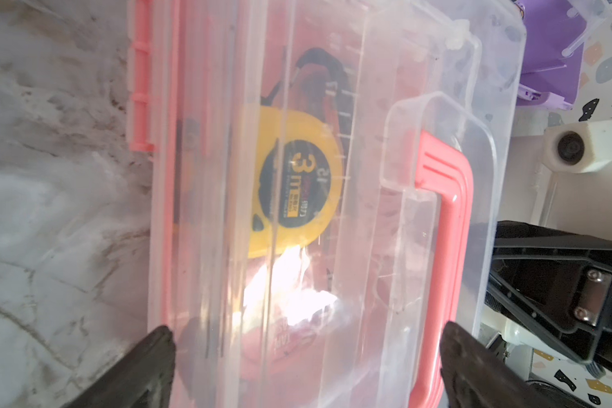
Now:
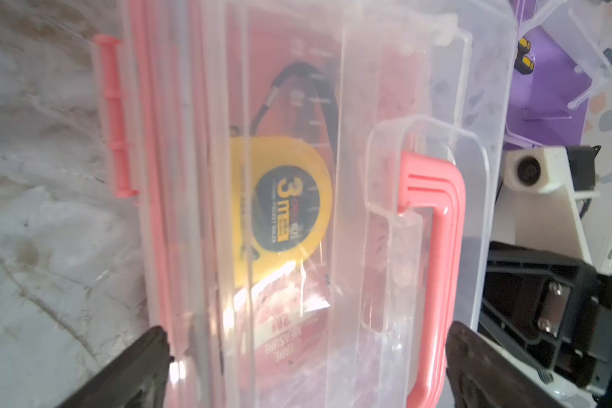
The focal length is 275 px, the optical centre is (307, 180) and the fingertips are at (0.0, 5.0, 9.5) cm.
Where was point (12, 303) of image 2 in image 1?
out of view
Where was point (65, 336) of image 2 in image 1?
[8, 327]
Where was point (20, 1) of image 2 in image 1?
out of view
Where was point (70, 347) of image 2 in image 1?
[15, 338]
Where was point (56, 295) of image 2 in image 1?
out of view
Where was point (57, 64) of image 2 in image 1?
out of view
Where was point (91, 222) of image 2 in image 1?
[23, 195]
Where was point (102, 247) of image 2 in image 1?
[42, 223]
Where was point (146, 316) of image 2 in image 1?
[110, 299]
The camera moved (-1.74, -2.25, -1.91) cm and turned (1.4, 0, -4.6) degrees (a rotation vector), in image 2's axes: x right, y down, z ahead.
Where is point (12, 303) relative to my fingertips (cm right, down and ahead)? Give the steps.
Match in image 1: out of view, so can't triangulate
Depth by eye: about 13.7 cm
Right of the camera: about -14.7 cm
Down from the camera: about 5.7 cm
From the fingertips = (right, down, depth) - fingertips = (-14.7, 5.7, 13.7) - (0.0, 5.0, 9.5) = (-14.7, 0.7, 4.2) cm
Is that point where the fingertips would close? no
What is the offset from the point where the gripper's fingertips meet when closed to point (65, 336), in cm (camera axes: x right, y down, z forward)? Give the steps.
Match in image 1: (8, 327)
Lens distortion: small
Corrected for the turn = (8, 327) rotated by (-1.4, 0, 4.6) degrees = (-7, 311)
Parallax in x = -7 - 65 = -72 px
Pixels from centre = -7 - 307 = -314 px
Depth = (focal length * move right - pixels from centre * move ahead) / parallax = (275 * (-1.74) - (-314) * (-1.91)) / (-72) = (-478.5 - 599.74) / (-72) = -1078.24 / (-72) = 15.0 cm
Right of the camera: about -13.2 cm
Down from the camera: about 8.0 cm
From the fingertips = (right, down, depth) - fingertips = (-13.2, 8.0, 15.0) - (0.0, 5.0, 9.5) = (-13.2, 3.0, 5.5) cm
Is that point where the fingertips would close? no
